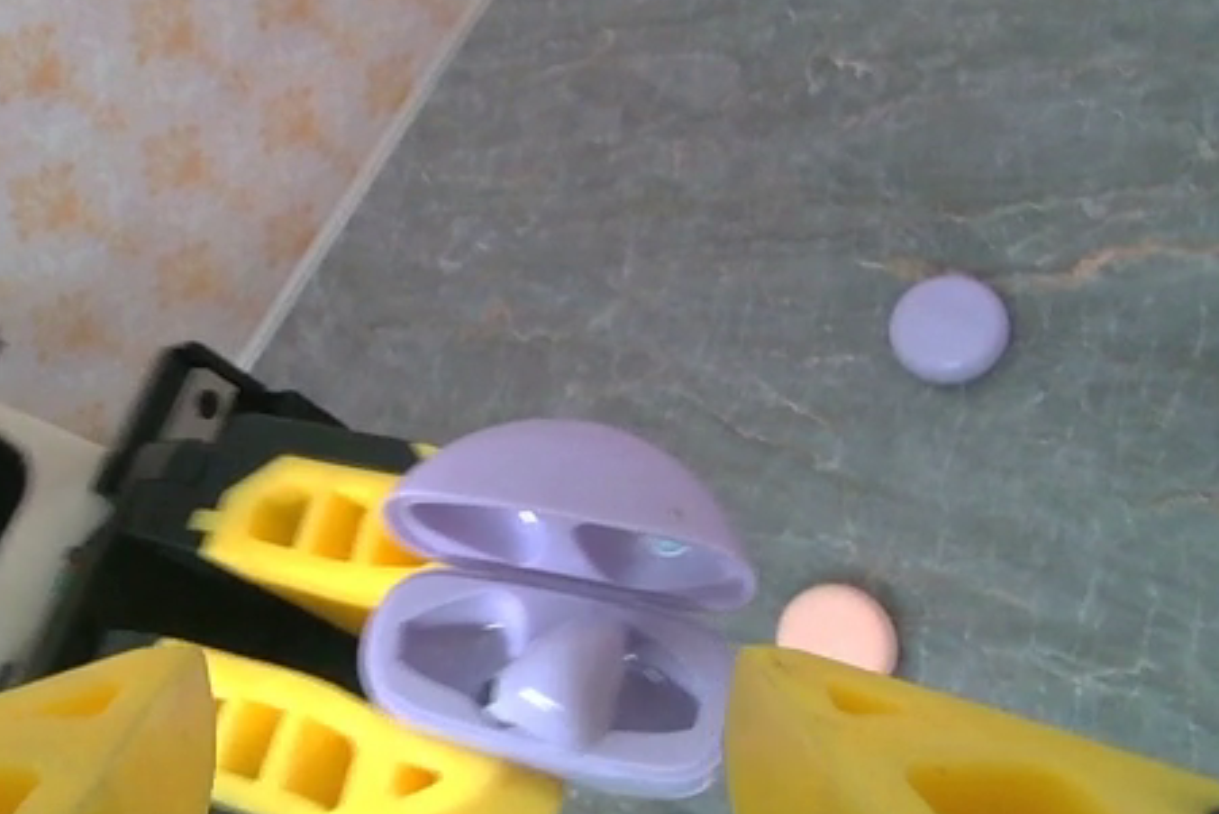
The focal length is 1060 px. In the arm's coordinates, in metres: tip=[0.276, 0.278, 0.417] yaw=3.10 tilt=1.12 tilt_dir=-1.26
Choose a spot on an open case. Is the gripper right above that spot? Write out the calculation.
Open case: pixel (566, 663)
Where the gripper would land: (688, 752)
Gap right in the image ≈ -0.009 m
Gap up in the image ≈ 0.009 m
Image right, in the arm's axes = (cos(yaw), sin(yaw)) = (cos(3.10), sin(3.10)) = (-0.999, 0.042)
Image up, in the arm's axes = (-sin(yaw), cos(yaw)) = (-0.042, -0.999)
Move = gap right * image right + gap up * image up = -0.009 * (-0.999, 0.042) + 0.009 * (-0.042, -0.999) = (0.009, -0.009) m
New position = tip + move = (0.276, 0.278) + (0.009, -0.009) = (0.285, 0.269) m
Length of the move = sqrt(0.009^2 + (-0.009)^2) = 0.013 m
Lined up (within 0.02 m)? 0.013 < 0.02, so yes
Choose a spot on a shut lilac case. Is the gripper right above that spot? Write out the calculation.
Shut lilac case: pixel (950, 331)
Where the gripper would land: (688, 752)
Gap right in the image ≈ -0.004 m
Gap up in the image ≈ 0.208 m
Image right, in the arm's axes = (cos(yaw), sin(yaw)) = (cos(3.10), sin(3.10)) = (-0.999, 0.042)
Image up, in the arm's axes = (-sin(yaw), cos(yaw)) = (-0.042, -0.999)
Move = gap right * image right + gap up * image up = -0.004 * (-0.999, 0.042) + 0.208 * (-0.042, -0.999) = (-0.005, -0.208) m
New position = tip + move = (0.276, 0.278) + (-0.005, -0.208) = (0.271, 0.070) m
Length of the move = sqrt((-0.005)^2 + (-0.208)^2) = 0.208 m
Lined up (within 0.02 m)? 0.208 >= 0.02, so no
